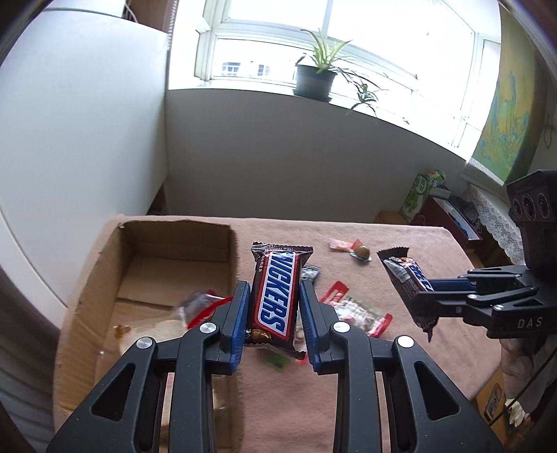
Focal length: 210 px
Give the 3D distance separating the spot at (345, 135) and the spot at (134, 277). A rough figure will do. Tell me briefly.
About 765 mm apart.
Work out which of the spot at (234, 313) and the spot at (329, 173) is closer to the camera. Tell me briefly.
Should be the spot at (234, 313).
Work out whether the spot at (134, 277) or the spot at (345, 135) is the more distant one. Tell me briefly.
The spot at (345, 135), by depth.
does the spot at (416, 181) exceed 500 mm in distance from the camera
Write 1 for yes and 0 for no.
1
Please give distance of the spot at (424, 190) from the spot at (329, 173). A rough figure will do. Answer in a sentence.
I'd say 492 mm.
